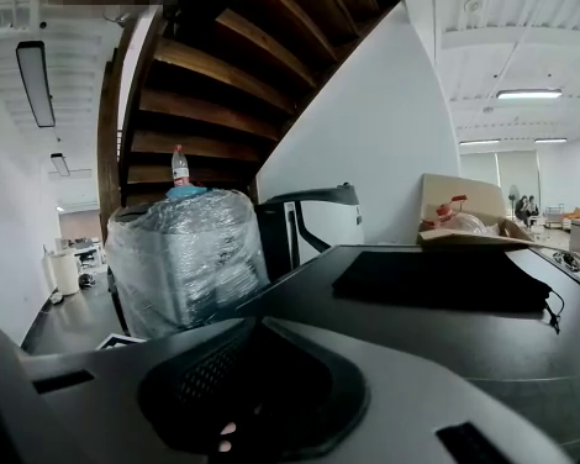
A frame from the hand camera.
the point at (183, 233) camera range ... 47.2 centimetres
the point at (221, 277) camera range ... 56.3 centimetres
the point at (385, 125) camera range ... 118.9 centimetres
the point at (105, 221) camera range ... 88.4 centimetres
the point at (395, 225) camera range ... 132.1 centimetres
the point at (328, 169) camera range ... 149.8 centimetres
